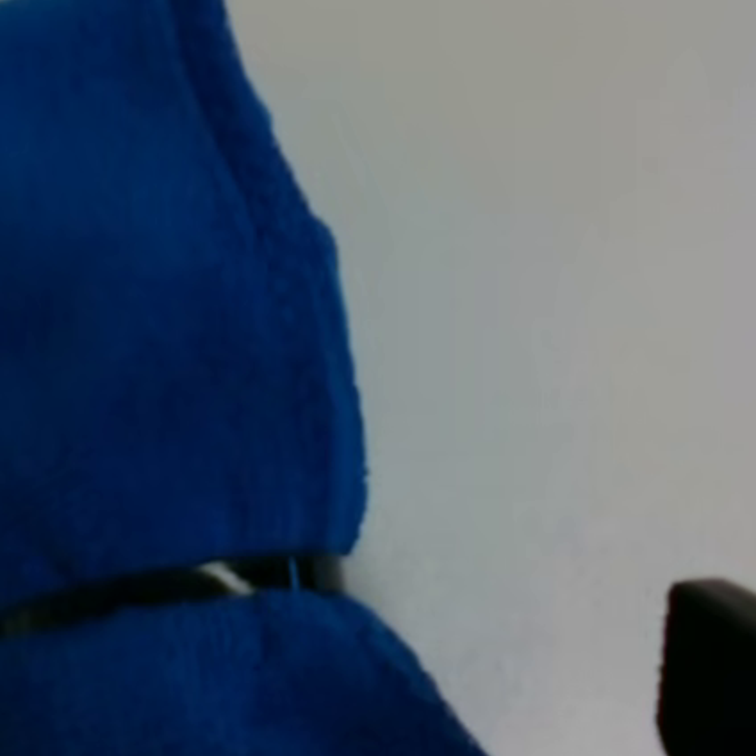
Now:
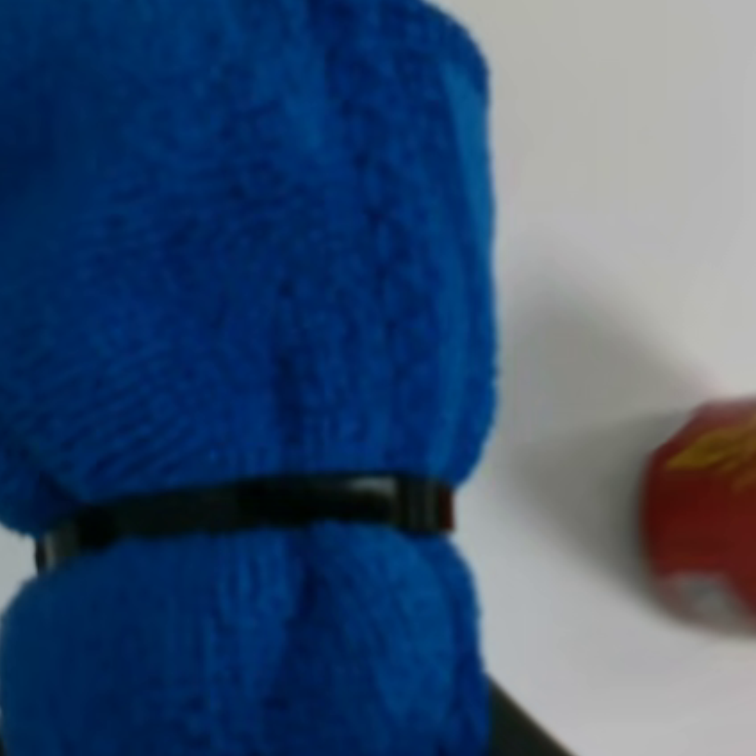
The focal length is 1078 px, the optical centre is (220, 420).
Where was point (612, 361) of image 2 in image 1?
out of view
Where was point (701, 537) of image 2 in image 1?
out of view
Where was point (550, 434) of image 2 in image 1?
out of view
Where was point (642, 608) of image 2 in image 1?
out of view
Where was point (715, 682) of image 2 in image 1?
out of view
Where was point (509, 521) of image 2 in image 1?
out of view
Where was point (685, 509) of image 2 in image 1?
out of view
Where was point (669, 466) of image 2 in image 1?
out of view
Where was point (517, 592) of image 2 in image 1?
out of view
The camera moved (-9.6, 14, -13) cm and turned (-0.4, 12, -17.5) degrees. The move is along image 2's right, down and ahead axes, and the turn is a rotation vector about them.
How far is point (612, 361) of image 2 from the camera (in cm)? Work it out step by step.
Same point in image 1: out of view, so can't triangulate
Estimated depth ≈ 31.6 cm
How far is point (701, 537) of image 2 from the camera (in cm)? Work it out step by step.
Same point in image 1: out of view, so can't triangulate
Estimated depth ≈ 28.4 cm
